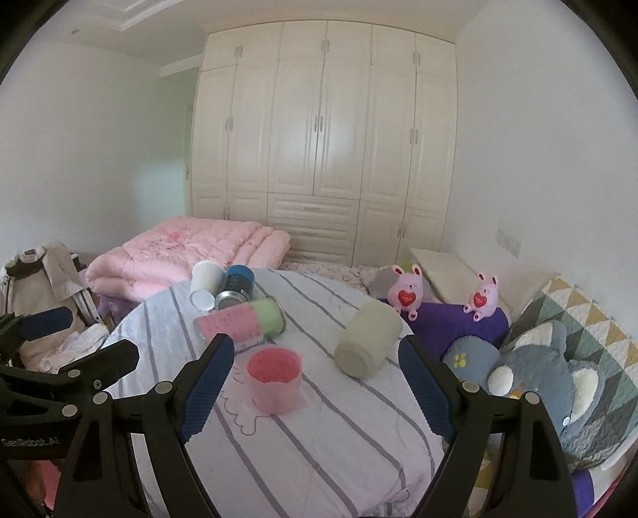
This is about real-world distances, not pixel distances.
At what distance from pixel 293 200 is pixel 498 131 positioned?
1710mm

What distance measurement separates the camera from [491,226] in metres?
1.23

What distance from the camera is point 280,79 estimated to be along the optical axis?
5.316ft

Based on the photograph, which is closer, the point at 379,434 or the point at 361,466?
the point at 361,466

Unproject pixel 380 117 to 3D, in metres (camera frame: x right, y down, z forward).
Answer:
(0.545, -1.282, 1.684)

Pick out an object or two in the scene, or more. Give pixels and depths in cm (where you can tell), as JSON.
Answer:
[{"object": "pink cup", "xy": [274, 379]}, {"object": "white cup", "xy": [205, 285], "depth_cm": 42.7}, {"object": "blue-and-black cup", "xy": [235, 287], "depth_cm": 41.4}, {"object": "beige cup", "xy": [369, 339], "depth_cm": 31.4}, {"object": "pink-and-green cup", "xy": [243, 323], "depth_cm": 33.4}]

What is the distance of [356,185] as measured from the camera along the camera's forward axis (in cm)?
194.6

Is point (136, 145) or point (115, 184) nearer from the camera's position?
point (115, 184)

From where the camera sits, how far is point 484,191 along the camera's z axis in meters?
1.29

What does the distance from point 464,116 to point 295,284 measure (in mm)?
2034

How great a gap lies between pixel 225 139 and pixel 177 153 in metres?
1.67

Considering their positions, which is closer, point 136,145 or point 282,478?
point 282,478

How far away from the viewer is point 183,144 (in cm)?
298.5

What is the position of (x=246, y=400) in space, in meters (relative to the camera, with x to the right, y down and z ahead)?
(-0.085, 0.159, 0.270)

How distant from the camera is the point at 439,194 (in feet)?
6.12

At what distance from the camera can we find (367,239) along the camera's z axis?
2103 mm

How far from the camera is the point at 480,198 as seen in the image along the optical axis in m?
1.34

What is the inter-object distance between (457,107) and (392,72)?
2.125ft
